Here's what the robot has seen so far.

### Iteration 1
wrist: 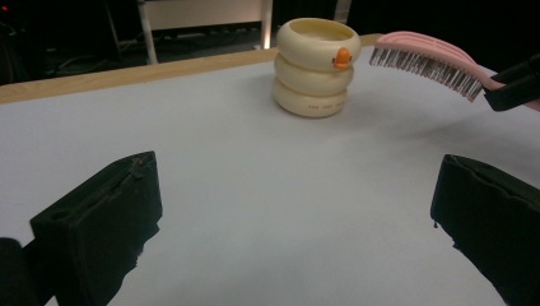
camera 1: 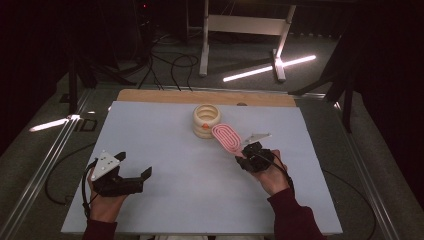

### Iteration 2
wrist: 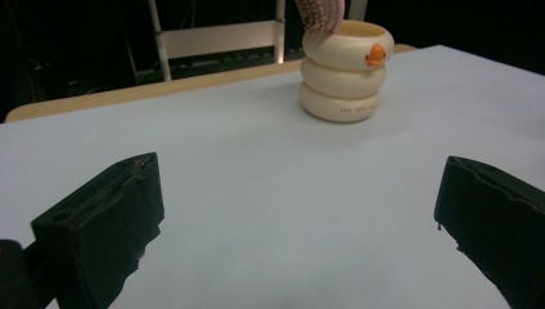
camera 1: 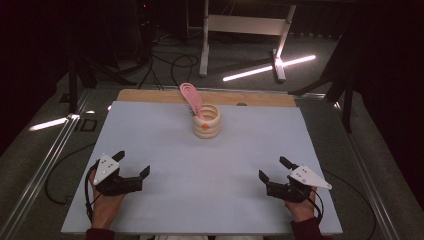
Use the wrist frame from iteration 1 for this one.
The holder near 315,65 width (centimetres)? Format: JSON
{"value_cm": 9.9}
